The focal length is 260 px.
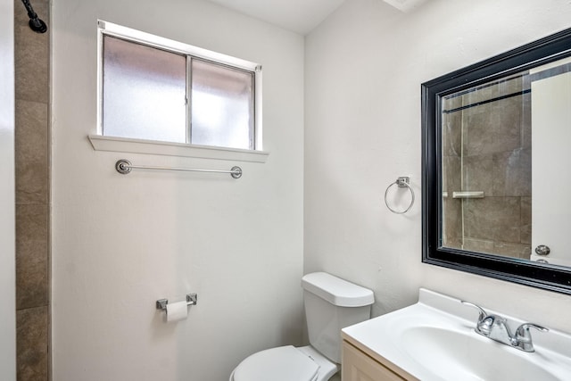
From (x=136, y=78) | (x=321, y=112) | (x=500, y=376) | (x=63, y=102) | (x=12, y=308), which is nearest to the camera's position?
(x=12, y=308)

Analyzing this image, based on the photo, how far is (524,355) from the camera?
2.58ft

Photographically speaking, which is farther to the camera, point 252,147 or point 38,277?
point 252,147

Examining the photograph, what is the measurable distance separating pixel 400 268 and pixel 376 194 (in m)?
0.38

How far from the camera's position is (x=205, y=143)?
1.63m

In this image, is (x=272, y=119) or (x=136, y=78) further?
(x=272, y=119)

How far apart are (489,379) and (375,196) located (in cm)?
81

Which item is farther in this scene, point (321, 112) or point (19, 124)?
point (321, 112)

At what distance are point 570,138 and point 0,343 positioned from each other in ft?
4.87

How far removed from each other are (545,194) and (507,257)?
0.24 metres

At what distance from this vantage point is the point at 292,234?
1877mm

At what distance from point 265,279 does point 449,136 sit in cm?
134

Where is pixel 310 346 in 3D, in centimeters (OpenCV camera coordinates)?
(14, 92, 154)

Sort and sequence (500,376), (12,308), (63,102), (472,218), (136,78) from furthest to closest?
(136,78) → (63,102) → (472,218) → (500,376) → (12,308)

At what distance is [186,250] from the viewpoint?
1.50m

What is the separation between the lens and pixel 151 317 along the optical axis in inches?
55.4

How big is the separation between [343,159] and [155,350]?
1.51 meters

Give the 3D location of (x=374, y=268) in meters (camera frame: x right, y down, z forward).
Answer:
(0.47, 0.41, 1.38)

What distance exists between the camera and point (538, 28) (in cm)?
84

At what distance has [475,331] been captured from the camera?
92 centimetres

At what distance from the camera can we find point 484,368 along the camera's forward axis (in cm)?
86

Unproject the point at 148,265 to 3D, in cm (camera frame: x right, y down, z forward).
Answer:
(-73, 40, 140)

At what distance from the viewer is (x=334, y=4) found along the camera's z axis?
5.25 feet
